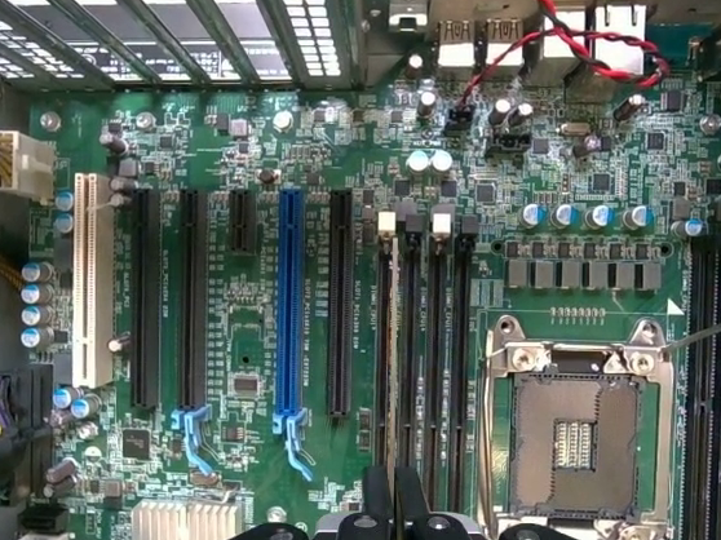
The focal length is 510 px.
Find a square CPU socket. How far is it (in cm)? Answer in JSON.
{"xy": [574, 421], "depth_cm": 20.6}
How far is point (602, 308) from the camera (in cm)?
20.6
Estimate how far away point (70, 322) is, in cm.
21.8
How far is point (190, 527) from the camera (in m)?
0.21
